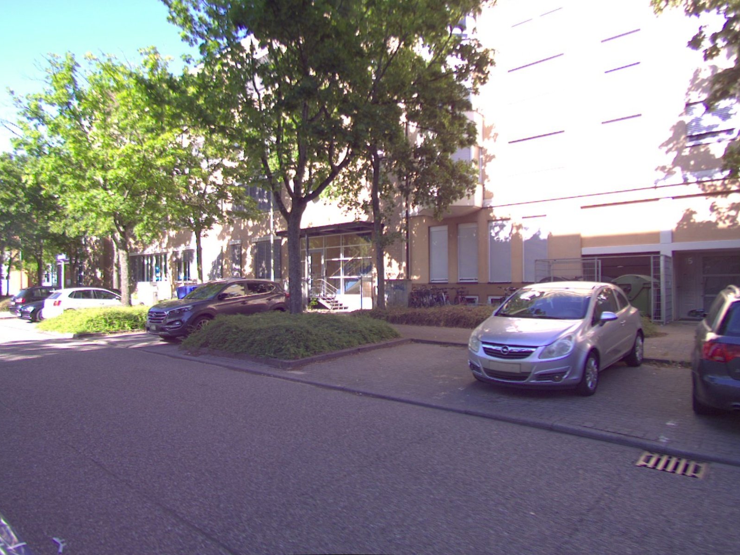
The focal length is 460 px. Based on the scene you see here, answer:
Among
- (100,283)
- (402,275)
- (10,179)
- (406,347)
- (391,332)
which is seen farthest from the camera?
(100,283)

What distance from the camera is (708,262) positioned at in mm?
16057

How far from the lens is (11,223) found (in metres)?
28.6

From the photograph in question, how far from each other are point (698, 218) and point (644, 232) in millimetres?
1463

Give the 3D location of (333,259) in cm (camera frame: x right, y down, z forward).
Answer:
(-224, -107, 2802)

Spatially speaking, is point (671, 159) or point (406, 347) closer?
point (406, 347)

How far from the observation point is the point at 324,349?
9342 millimetres

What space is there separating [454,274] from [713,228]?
863cm

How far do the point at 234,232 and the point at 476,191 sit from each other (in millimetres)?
18469

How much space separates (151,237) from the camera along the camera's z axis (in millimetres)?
26434

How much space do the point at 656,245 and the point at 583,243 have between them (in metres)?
2.14

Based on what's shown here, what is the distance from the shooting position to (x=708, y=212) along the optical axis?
1457cm

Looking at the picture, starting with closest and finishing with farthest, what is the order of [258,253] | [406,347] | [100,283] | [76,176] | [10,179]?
1. [406,347]
2. [76,176]
3. [258,253]
4. [10,179]
5. [100,283]

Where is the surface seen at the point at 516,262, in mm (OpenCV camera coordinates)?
(5603, -551, 18020)

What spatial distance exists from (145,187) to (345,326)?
1084cm

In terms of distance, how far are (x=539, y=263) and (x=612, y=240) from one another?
8.13 ft

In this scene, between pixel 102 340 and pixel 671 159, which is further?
pixel 671 159

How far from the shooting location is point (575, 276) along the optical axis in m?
15.4

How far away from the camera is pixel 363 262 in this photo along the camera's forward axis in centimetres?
2651

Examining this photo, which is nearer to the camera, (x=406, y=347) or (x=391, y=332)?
(x=406, y=347)

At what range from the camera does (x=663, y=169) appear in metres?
15.1

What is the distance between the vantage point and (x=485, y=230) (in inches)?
740

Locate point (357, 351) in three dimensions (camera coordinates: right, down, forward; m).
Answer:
(-0.27, 1.53, 9.88)
